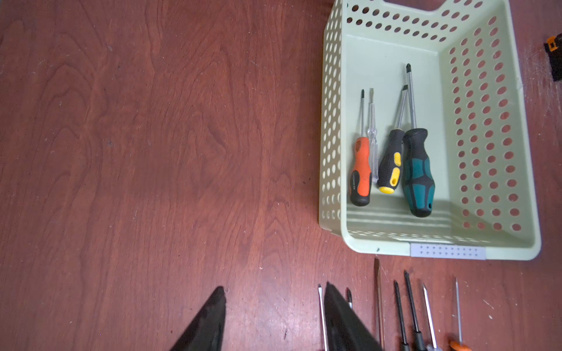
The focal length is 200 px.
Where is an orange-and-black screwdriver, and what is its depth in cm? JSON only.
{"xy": [360, 180], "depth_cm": 24.3}
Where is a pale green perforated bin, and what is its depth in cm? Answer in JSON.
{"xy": [455, 43], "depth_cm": 29.2}
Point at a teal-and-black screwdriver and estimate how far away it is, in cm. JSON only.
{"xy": [418, 183], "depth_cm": 24.7}
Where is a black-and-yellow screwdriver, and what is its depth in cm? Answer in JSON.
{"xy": [391, 162], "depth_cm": 25.4}
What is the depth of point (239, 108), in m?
0.263
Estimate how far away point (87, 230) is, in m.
0.218
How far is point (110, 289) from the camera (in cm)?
21.2
